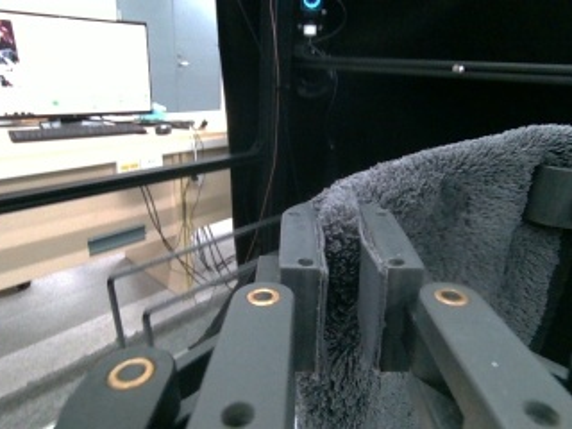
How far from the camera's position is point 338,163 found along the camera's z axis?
56.87 inches

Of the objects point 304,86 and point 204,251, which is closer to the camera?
point 304,86

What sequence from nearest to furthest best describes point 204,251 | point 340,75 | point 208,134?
point 340,75, point 208,134, point 204,251

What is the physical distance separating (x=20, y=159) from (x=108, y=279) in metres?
0.830

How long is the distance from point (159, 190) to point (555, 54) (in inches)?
51.25

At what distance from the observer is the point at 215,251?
75.92 inches

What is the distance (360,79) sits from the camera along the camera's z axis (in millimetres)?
1280

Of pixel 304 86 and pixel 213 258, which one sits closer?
pixel 304 86

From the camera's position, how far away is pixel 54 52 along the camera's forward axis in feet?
4.615

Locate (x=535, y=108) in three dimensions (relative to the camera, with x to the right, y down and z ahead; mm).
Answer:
(627, -267, 953)

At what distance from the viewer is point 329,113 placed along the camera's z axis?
1.405 metres

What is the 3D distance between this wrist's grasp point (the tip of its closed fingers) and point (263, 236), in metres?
1.364

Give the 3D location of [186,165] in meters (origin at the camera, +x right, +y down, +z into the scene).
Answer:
(-0.299, -0.149, 1.182)

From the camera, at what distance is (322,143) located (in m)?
1.469

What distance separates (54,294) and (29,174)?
32.25 inches

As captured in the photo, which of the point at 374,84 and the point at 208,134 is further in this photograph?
the point at 208,134

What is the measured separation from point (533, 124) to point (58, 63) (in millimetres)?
1562

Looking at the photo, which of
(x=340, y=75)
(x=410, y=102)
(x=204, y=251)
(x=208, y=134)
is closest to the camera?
(x=410, y=102)

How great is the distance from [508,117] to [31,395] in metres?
1.631

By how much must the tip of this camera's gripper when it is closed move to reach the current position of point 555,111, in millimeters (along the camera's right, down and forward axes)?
(646, -259, 813)

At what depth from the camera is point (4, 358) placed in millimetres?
1378

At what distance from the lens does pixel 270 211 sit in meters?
1.440

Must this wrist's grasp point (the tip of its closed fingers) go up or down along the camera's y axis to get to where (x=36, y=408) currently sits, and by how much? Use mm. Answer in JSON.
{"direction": "down", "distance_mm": 583}

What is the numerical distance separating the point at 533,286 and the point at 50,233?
1.410 m

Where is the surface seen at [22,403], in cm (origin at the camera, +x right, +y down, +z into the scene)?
(-81.2, 58.2, 120.6)

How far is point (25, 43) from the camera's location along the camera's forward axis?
4.424 feet

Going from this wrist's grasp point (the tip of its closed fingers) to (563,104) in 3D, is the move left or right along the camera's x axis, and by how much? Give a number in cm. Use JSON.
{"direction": "right", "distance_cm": 65.6}
